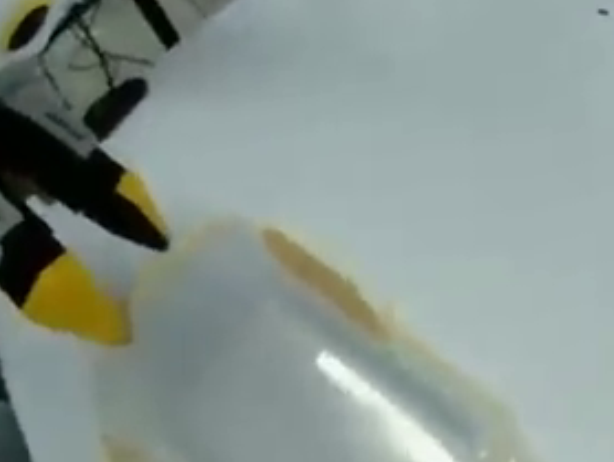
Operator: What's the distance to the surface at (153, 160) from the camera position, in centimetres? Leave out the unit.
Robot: 43.5
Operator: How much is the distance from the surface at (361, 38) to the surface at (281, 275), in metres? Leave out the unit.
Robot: 0.260
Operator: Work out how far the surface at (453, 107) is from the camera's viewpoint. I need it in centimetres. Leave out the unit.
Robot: 31.4
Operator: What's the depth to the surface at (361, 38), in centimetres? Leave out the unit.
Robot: 42.2
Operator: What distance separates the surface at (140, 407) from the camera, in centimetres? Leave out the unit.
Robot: 27.3
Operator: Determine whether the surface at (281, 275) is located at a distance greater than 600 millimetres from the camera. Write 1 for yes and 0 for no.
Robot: 0
